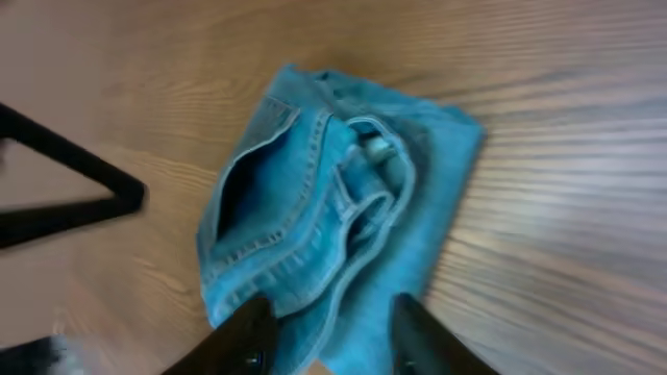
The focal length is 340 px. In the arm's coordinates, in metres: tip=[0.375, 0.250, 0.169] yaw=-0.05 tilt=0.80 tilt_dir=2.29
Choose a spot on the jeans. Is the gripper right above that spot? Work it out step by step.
Jeans: pixel (331, 206)
Where the gripper would land: (477, 258)
Offset right in the image ≈ -0.068 m
Offset up in the image ≈ 0.036 m
Image right, in the arm's axes = (cos(yaw), sin(yaw)) = (cos(-0.05), sin(-0.05)) = (0.999, -0.050)
Image up, in the arm's axes = (-sin(yaw), cos(yaw)) = (0.050, 0.999)
Move = offset right × image right + offset up × image up = -0.068 × (0.999, -0.050) + 0.036 × (0.050, 0.999) = (-0.066, 0.039) m
New position = tip + move = (0.375, 0.250) + (-0.066, 0.039) = (0.309, 0.289) m
Distance to move = √((-0.066)² + 0.039²) = 0.077 m
Lined up (within 0.02 m)? 0.077 ≥ 0.02, so no
